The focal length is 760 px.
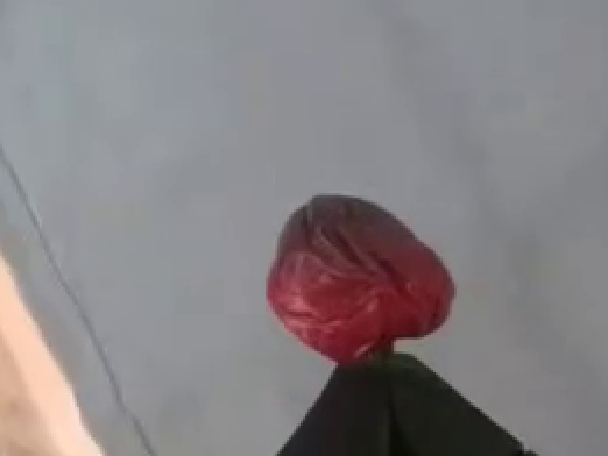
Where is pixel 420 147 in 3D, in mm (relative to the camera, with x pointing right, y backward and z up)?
(22, -145, 15)

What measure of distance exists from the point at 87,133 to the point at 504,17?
0.328ft

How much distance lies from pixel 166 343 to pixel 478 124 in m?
0.086

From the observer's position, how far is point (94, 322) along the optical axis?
185 mm

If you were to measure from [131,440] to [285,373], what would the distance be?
47 millimetres

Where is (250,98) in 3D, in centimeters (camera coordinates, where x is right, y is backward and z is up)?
(-1.1, -16.1, 2.7)

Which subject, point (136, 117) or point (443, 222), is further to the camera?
point (136, 117)

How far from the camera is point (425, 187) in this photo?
5.73 inches

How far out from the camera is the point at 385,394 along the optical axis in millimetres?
89

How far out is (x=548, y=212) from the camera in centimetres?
13.6

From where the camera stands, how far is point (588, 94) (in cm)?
13.1

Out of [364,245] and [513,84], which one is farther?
[513,84]

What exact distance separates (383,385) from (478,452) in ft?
0.071

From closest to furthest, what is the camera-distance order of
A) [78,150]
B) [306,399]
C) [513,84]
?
[513,84]
[306,399]
[78,150]

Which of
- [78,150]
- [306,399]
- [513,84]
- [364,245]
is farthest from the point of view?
[78,150]

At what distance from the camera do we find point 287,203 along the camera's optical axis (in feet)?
0.520

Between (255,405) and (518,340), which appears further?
(255,405)

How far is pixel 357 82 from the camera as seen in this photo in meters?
0.150

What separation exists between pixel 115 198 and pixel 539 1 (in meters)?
0.103

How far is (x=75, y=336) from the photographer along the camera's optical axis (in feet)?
0.615

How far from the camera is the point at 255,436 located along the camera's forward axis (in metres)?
0.166

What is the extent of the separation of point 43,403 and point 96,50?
91mm

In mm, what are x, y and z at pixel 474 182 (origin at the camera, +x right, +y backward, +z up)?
(32, -141, 8)
